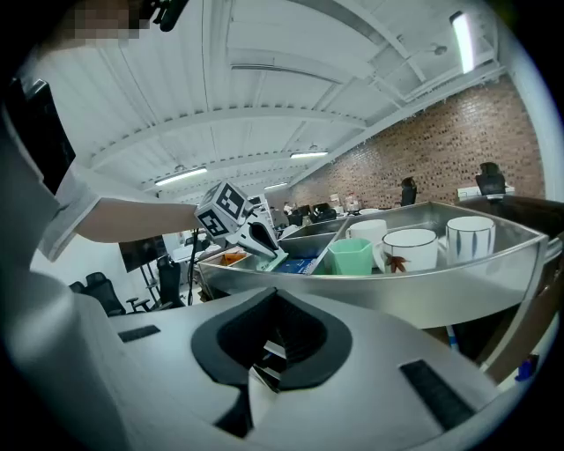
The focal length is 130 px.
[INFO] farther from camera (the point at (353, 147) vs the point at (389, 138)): The point at (353, 147)
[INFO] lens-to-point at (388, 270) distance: 15 centimetres
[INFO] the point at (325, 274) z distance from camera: 22 centimetres
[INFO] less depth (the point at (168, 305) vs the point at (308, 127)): The point at (168, 305)
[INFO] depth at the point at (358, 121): 242 centimetres
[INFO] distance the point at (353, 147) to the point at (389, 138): 102 centimetres
